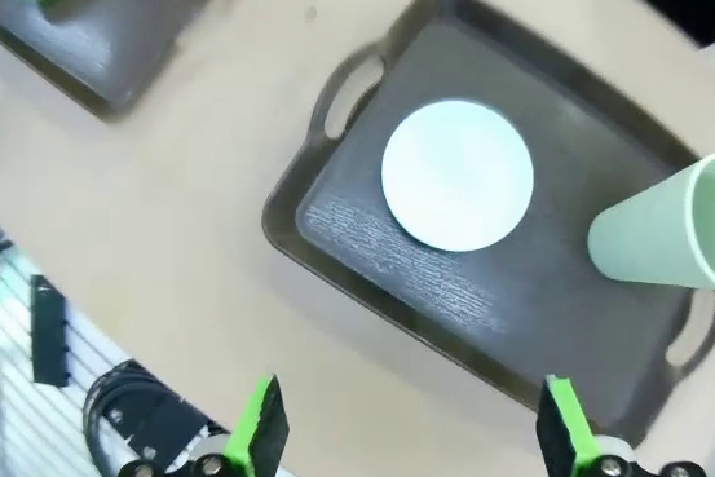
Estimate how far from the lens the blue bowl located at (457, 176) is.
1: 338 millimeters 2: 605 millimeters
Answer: 1
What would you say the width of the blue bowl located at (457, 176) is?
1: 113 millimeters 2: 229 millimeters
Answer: 1
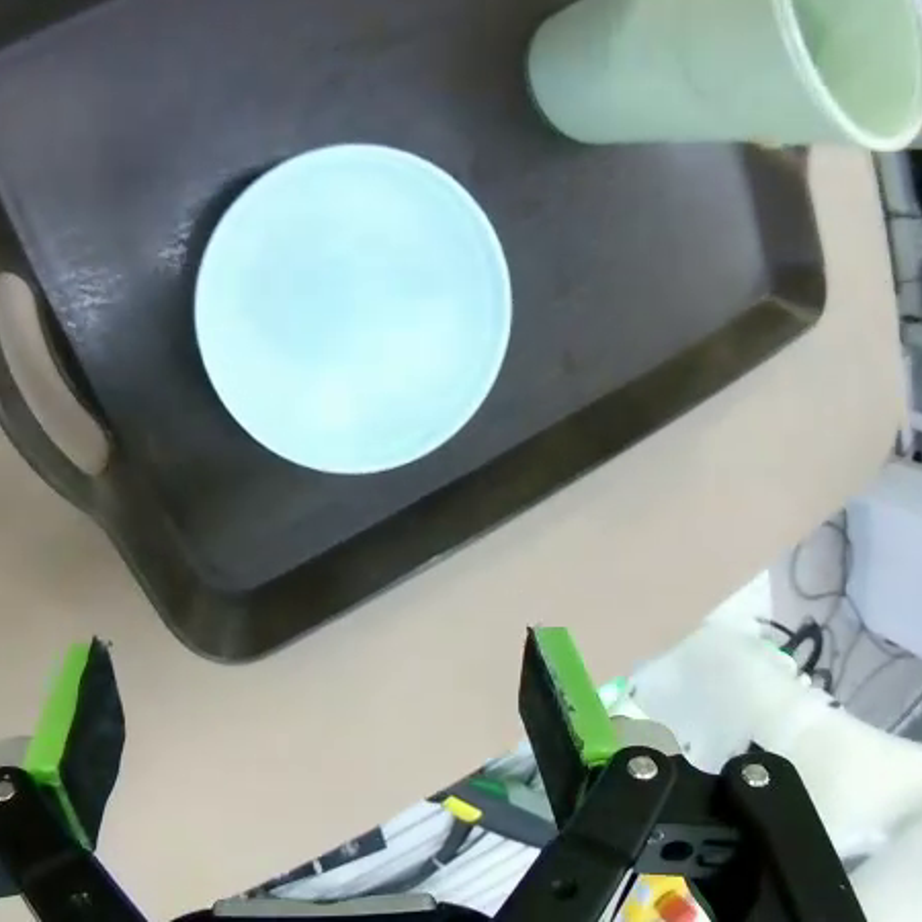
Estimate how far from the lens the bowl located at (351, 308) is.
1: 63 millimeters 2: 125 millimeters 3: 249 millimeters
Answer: 3
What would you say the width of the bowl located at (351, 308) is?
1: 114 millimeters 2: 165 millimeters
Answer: 1
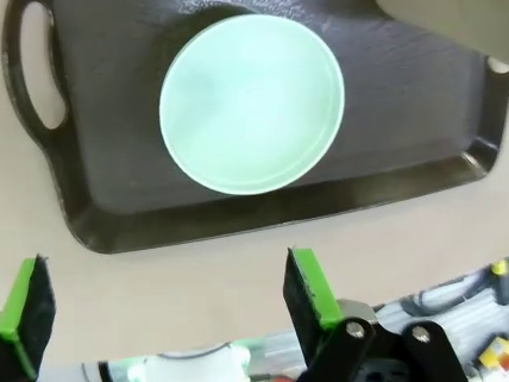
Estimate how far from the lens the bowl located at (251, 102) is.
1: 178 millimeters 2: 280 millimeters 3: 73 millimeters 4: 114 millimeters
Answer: 2
